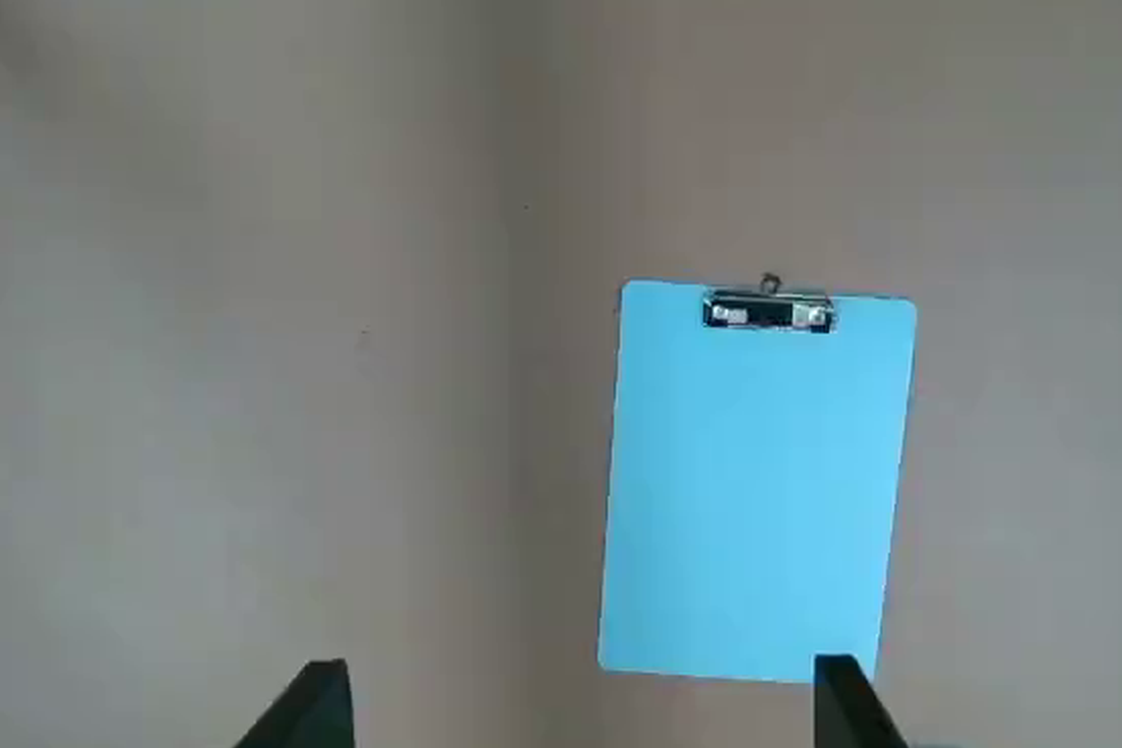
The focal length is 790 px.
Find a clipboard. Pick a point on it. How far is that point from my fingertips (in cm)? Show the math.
Where the fingertips would meet: pixel (589, 661), depth ~ 15.6 cm
Clipboard: pixel (763, 397), depth ~ 60.1 cm
Ahead = object depth - fingertip depth = 60.1 - 15.6 = 44.5 cm
Right of the fingertips ~ 10.8 cm
Down from the fingertips ~ -4.6 cm
Distance = sqrt(ahead**2 + right**2 + down**2) = sqrt(44.5**2 + 10.8**2 + (-4.6)**2) = 46.0 cm
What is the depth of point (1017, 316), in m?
0.589
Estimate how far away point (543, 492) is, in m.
0.610
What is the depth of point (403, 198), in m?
0.580
